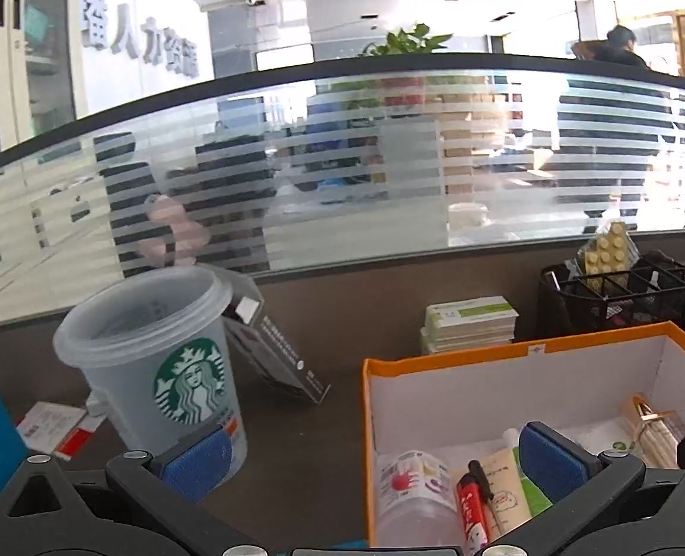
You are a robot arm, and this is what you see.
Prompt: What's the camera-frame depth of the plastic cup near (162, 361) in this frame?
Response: 305 mm

